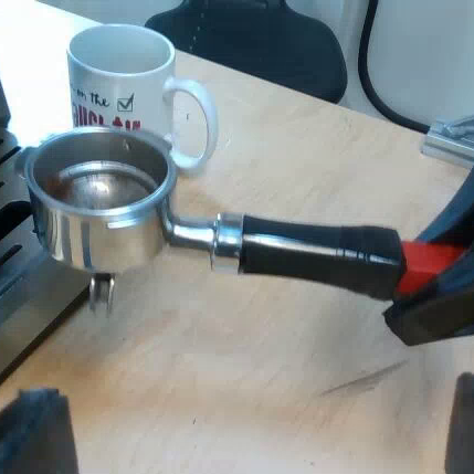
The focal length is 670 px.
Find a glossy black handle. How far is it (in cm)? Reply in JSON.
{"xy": [357, 259], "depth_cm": 28.6}
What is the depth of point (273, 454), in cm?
38.3
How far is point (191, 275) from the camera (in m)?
0.48
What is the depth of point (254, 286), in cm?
47.8
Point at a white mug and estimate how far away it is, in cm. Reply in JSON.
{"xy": [124, 82], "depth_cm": 48.2}
